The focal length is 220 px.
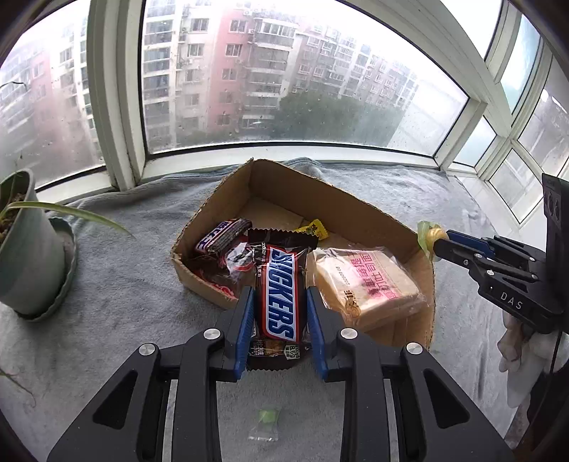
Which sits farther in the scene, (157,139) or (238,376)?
(157,139)

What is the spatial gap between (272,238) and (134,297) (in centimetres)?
17.0

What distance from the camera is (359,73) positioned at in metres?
0.292

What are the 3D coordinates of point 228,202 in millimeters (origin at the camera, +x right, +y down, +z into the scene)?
(-59, -39, 243)

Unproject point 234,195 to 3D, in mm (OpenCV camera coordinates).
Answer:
(-55, -48, 253)

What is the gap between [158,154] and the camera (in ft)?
0.937

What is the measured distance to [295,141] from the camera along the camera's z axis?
379mm

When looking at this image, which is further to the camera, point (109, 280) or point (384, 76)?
point (384, 76)

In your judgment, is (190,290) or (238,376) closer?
(238,376)

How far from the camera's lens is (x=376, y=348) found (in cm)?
6.6

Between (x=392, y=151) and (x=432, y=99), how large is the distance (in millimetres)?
199

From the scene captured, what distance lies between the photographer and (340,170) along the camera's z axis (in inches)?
15.94

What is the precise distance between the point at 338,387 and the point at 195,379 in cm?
18.6

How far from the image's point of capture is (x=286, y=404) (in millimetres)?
160

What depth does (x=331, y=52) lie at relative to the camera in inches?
9.73

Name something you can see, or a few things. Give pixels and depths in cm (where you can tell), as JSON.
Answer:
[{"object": "small green candy", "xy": [267, 418], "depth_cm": 14.2}, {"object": "wrapped toast pack", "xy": [366, 284], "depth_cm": 18.8}, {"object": "red-brown snack", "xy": [231, 263], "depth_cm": 19.6}, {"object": "small yellow packet", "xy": [315, 229]}, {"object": "dark wafer bar", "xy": [222, 236], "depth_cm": 20.3}, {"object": "open cardboard box", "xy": [270, 181], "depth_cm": 27.8}]

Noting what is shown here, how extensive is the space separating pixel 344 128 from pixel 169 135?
1.076 ft

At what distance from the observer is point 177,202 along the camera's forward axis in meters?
0.268
